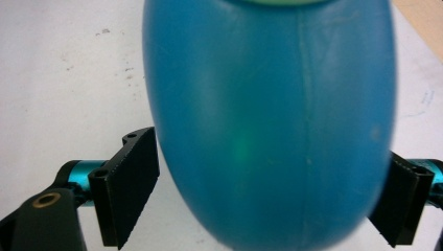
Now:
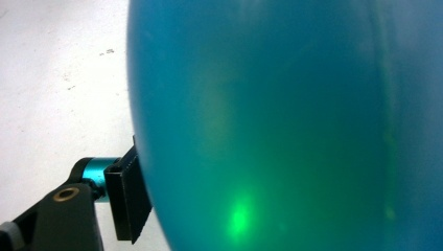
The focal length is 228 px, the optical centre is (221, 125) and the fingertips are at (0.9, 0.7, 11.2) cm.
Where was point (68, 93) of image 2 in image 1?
[67, 73]
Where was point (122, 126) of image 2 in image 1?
[123, 105]
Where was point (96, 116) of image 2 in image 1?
[97, 96]
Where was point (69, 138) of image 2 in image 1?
[72, 117]
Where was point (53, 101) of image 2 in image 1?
[53, 82]
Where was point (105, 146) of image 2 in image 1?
[106, 125]
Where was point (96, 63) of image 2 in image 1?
[93, 43]
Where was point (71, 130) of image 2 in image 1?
[73, 109]
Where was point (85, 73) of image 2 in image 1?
[82, 54]
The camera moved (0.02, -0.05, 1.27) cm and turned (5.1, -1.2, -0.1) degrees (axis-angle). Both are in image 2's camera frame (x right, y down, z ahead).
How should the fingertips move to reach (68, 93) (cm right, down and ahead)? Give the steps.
Same point in image 1: (67, 73)
Lens distortion: small
Without the rotation = (67, 73) rotated by (-5.1, 1.2, 0.1) degrees = (76, 94)
Shift in x = 76 - 68 = 8 px, too small to triangulate
Depth ≈ 23.1 cm
Right of the camera = (x - centre x) × depth / focal length = (68 - 221) × 23.1 / 228 = -15.5 cm
Down from the camera = (y - centre y) × depth / focal length = (93 - 125) × 23.1 / 228 = -3.2 cm
Offset = (right, down, depth) - fingertips = (-15.5, -3.2, 23.1) - (0.9, 0.7, 11.2) = (-16.4, -3.9, 11.9) cm
Is that point where the fingertips would close? no
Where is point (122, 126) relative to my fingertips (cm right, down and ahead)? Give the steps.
Same point in image 1: (123, 105)
Lens distortion: small
Without the rotation = (123, 105) rotated by (-5.1, 1.2, 0.1) degrees = (129, 125)
Shift in x = 129 - 122 = 7 px, too small to triangulate
Depth ≈ 21.0 cm
Right of the camera = (x - centre x) × depth / focal length = (122 - 221) × 21.0 / 228 = -9.1 cm
Down from the camera = (y - centre y) × depth / focal length = (126 - 125) × 21.0 / 228 = 0.1 cm
Offset = (right, down, depth) - fingertips = (-9.1, 0.1, 21.0) - (0.9, 0.7, 11.2) = (-10.0, -0.6, 9.8) cm
Is that point where the fingertips would close? no
